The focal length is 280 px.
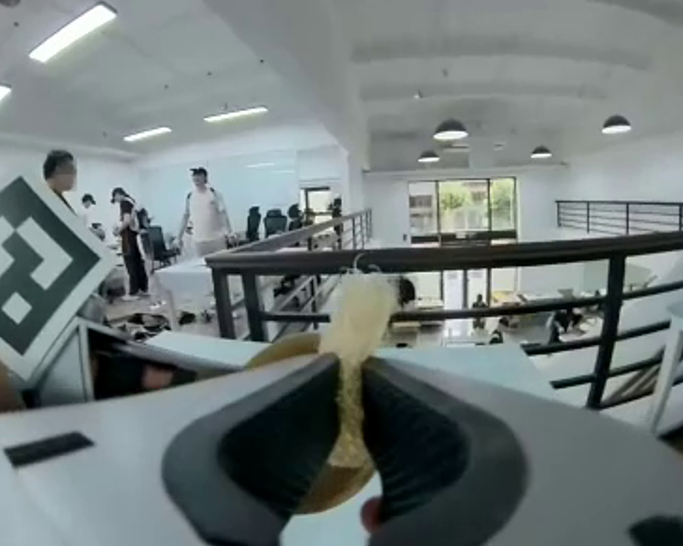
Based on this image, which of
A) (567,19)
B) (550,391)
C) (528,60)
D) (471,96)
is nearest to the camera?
(550,391)

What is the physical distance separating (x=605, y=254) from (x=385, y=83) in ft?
15.718

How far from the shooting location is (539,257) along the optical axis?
83.9 cm

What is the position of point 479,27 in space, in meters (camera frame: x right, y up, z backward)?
(1.831, 3.193, -2.649)

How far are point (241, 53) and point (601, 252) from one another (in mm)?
4512

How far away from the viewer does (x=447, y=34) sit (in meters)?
2.881

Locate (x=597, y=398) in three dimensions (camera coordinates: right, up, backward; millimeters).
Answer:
(1038, -569, -910)

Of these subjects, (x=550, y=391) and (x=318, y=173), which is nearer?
(x=550, y=391)

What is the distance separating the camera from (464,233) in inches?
258.54

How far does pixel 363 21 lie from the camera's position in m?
2.711

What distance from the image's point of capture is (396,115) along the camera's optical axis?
18.186ft

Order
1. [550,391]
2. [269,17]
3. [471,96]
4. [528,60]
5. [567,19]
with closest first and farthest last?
1. [550,391]
2. [269,17]
3. [567,19]
4. [528,60]
5. [471,96]

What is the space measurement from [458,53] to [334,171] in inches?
115.86

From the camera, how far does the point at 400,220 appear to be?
6.915 m

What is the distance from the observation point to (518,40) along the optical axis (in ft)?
9.189

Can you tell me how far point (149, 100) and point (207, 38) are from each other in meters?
2.189

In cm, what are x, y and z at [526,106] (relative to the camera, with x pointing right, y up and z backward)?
(397.2, 344.7, -469.1)

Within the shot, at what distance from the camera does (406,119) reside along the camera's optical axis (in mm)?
5783

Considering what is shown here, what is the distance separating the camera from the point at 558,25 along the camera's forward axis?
232.0 cm

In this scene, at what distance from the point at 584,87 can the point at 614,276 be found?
5869 millimetres

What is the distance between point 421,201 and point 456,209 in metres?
0.899

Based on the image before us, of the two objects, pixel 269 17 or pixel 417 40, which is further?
pixel 417 40
